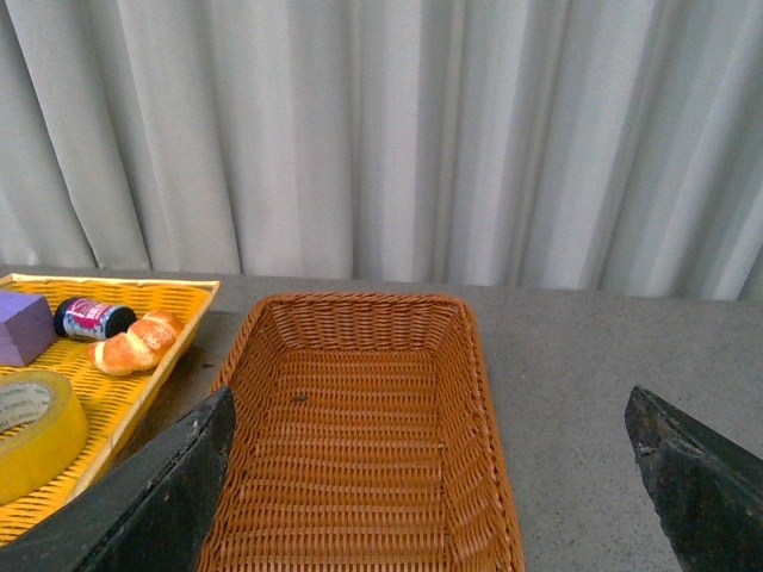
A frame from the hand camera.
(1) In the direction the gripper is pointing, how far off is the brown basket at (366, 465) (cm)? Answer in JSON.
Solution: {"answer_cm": 20.0}
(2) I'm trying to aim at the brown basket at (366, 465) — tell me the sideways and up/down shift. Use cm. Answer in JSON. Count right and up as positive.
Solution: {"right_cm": -2.2, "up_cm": -26.1}
